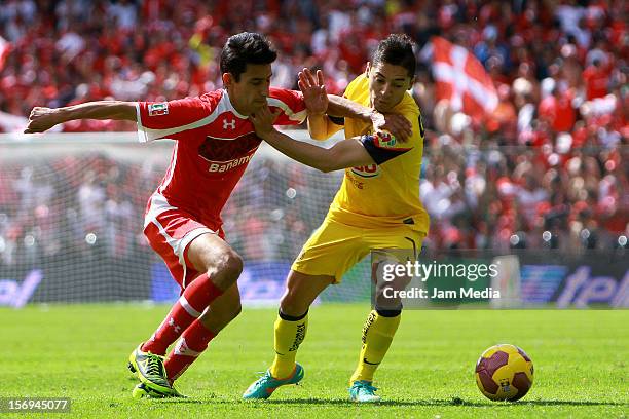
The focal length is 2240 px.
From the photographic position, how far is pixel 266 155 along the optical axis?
128 ft

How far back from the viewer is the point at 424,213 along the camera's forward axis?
16531mm

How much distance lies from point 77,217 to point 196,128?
23.6 m

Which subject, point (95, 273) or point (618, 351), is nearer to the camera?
point (618, 351)

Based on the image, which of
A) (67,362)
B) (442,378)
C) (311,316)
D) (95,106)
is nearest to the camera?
(95,106)

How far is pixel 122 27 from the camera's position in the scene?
51531 mm

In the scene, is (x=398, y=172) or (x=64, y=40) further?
(x=64, y=40)

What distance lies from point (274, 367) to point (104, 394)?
142 cm

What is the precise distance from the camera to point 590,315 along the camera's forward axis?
34.4 m

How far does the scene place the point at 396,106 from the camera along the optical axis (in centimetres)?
1591

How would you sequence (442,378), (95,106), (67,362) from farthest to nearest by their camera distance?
(67,362) → (442,378) → (95,106)

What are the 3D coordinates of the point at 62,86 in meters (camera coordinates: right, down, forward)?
(-5.30, -2.58, 47.03)

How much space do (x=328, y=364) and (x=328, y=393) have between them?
204 inches

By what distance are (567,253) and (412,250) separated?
19.0m

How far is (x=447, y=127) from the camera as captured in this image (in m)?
40.7

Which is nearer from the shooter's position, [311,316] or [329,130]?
[329,130]

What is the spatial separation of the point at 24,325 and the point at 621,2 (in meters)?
18.7

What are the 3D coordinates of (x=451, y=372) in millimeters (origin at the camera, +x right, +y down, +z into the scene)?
(1220, 1449, 19922)

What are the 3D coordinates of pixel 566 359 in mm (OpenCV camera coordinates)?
(2474, 1477, 21969)

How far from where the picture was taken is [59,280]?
38.5 metres

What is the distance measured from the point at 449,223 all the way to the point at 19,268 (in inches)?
300

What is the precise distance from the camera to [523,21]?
46.2 meters

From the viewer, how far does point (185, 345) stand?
15.7 metres
